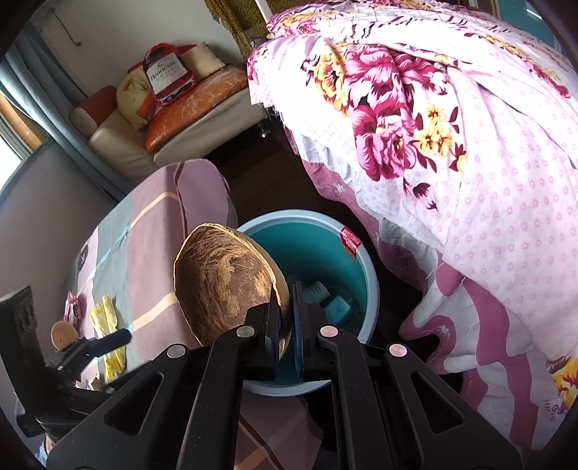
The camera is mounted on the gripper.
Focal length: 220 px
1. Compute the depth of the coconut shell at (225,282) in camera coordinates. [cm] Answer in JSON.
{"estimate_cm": 16.7}
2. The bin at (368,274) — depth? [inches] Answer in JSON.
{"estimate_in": 8.8}
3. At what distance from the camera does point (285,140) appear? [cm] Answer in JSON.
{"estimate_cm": 116.0}
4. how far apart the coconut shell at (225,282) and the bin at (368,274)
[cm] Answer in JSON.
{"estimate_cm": 14.8}
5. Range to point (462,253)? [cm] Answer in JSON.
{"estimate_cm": 14.1}
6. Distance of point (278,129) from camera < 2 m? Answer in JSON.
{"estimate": true}
